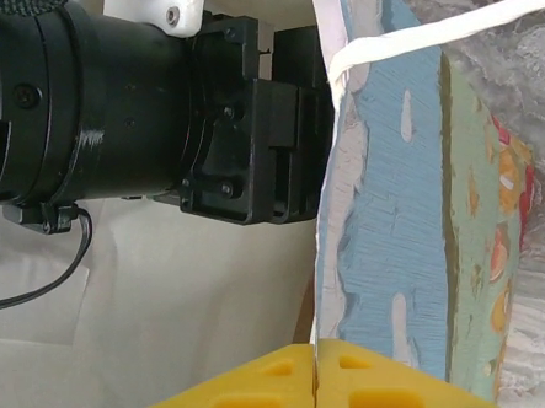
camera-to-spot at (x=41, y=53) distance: 11.5 centimeters
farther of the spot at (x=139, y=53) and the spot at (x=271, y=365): The spot at (x=139, y=53)
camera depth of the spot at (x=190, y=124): 14.8 centimeters
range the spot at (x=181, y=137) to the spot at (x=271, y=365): 8.5 centimeters
